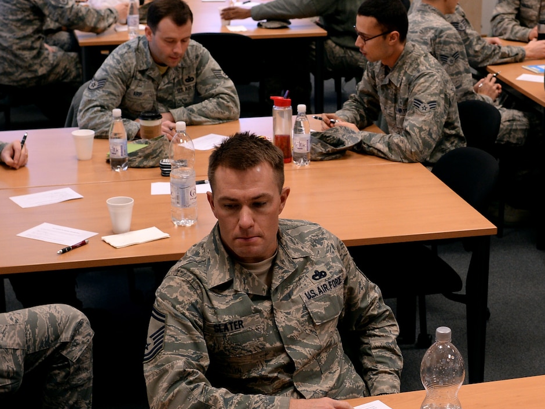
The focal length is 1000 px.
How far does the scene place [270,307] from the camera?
8.72ft

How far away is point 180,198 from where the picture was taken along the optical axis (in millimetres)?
3685

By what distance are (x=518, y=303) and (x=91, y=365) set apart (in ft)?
7.91

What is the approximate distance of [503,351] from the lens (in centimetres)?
451

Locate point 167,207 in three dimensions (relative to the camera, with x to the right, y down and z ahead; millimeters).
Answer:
(-402, 11, 3875)

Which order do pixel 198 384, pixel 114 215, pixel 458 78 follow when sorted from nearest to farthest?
1. pixel 198 384
2. pixel 114 215
3. pixel 458 78

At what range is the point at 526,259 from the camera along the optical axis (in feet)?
18.2

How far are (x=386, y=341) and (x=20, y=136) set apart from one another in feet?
8.77

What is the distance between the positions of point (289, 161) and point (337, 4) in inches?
118

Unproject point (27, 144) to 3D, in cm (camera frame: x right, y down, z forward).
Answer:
(-114, -28, 475)

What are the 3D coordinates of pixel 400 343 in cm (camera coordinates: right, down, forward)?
(58, 63, 447)

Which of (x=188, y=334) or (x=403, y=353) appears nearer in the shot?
(x=188, y=334)

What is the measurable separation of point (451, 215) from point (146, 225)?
3.70 ft

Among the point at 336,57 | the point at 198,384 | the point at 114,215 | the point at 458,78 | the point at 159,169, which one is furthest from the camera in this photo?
the point at 336,57

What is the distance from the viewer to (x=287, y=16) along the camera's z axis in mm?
7108

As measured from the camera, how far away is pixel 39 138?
484cm

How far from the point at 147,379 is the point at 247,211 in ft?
1.63

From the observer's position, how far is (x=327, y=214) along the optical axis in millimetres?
3769

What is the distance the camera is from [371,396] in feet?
8.60

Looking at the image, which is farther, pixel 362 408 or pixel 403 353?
pixel 403 353

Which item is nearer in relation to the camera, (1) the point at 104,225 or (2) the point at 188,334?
(2) the point at 188,334

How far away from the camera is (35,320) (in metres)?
3.31

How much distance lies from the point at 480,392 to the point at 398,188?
1628 millimetres
